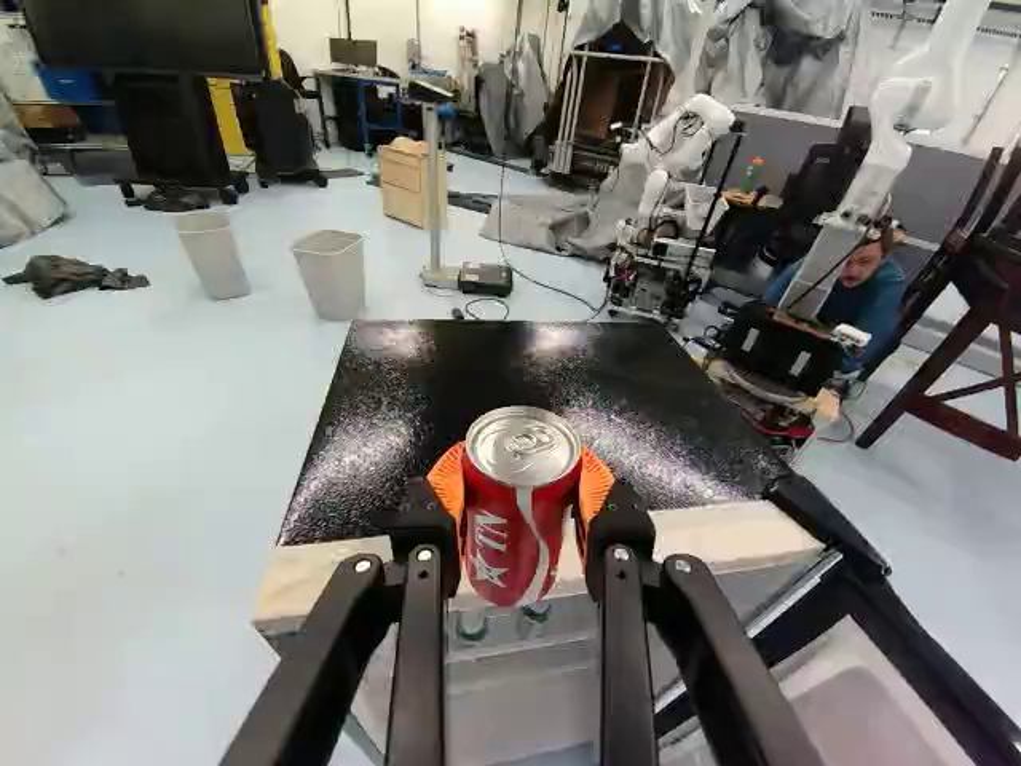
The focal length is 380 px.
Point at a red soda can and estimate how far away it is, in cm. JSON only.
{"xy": [522, 450], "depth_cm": 18.3}
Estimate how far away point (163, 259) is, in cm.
234.9
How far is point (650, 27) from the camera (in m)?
3.98
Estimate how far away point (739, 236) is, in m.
2.69
